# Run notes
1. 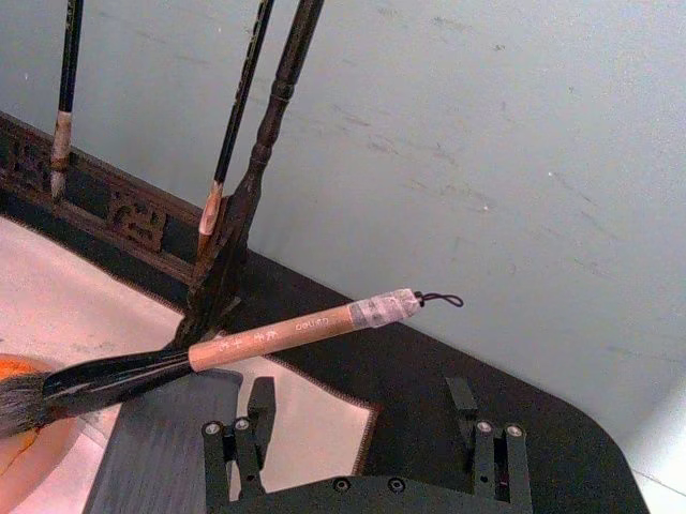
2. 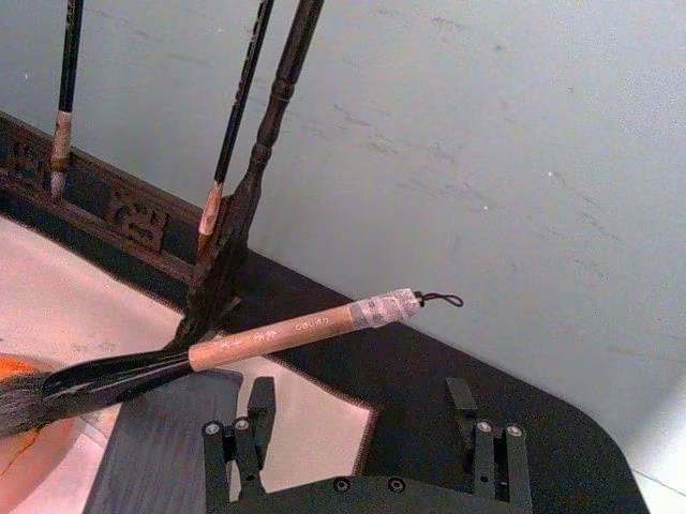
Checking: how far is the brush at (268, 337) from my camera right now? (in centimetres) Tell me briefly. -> Its depth is about 20.8cm.
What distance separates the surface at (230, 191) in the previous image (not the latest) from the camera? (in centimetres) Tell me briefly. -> The depth is 48.6cm.
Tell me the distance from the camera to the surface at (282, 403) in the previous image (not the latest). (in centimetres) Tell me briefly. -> Somewhere near 31.3cm.
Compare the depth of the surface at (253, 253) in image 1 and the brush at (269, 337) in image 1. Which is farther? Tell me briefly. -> The surface at (253, 253) in image 1 lies farther out.
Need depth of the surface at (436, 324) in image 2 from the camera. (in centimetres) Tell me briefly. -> 47.5cm, roughly.
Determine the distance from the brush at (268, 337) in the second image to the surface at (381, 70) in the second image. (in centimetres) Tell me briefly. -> I get 29.6cm.
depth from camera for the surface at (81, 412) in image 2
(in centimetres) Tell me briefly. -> 21.2cm, roughly.
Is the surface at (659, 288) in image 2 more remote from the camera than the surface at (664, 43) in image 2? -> yes
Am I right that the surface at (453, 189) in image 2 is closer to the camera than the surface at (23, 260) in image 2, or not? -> no
